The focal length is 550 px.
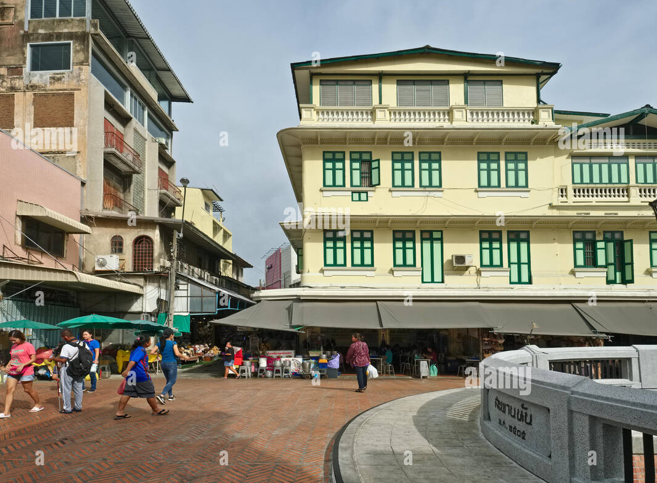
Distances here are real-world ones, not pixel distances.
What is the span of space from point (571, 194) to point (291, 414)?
17204 millimetres

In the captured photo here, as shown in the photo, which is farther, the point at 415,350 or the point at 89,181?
the point at 89,181

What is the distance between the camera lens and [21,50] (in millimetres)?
30314

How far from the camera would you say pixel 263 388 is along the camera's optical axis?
1657 centimetres

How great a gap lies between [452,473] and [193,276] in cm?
2669

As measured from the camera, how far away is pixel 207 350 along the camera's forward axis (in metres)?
30.9

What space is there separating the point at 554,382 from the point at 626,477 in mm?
1157

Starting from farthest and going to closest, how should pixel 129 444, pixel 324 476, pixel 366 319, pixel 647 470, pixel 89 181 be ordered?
pixel 89 181 → pixel 366 319 → pixel 129 444 → pixel 324 476 → pixel 647 470

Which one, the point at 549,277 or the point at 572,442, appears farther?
the point at 549,277

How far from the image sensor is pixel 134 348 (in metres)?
10.9

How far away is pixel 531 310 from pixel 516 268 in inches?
89.1

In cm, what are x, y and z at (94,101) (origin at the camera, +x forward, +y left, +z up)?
(2999, 1293, 772)

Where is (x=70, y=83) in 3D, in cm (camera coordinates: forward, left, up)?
(2959, 1403, 859)

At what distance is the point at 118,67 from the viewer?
3311cm

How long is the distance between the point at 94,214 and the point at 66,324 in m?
10.0

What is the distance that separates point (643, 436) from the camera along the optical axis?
4896mm

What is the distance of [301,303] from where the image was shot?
2164 cm

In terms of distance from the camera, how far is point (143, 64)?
3932cm

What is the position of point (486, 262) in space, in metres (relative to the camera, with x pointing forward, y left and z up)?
(23.22, -6.67, -0.88)

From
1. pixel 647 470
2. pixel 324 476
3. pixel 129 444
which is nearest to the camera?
pixel 647 470

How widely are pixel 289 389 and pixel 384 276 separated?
8014mm

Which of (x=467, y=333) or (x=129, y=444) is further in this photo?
(x=467, y=333)

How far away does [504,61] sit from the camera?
2403 centimetres
